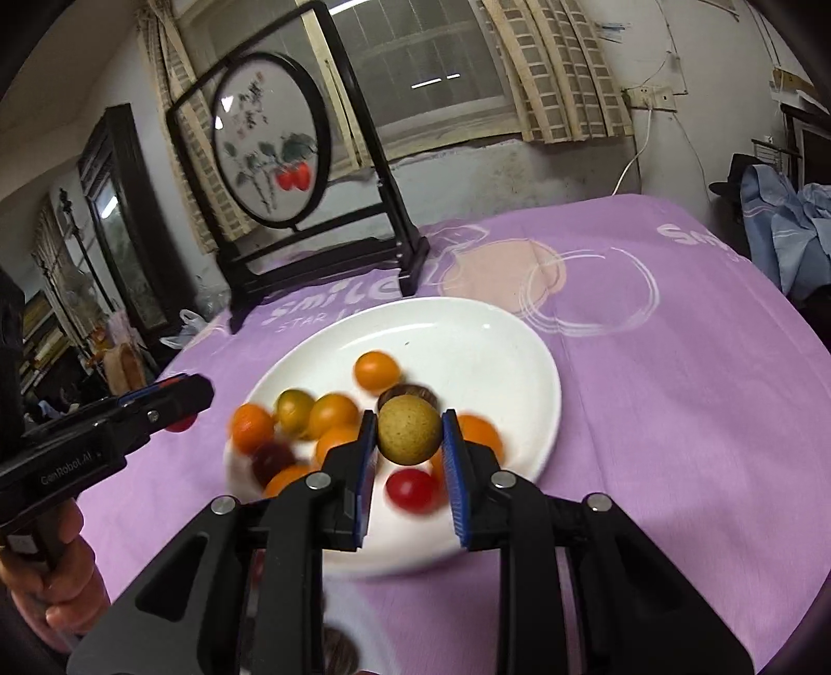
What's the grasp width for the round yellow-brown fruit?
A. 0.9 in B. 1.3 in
A
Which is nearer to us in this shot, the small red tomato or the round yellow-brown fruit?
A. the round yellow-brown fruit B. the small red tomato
A
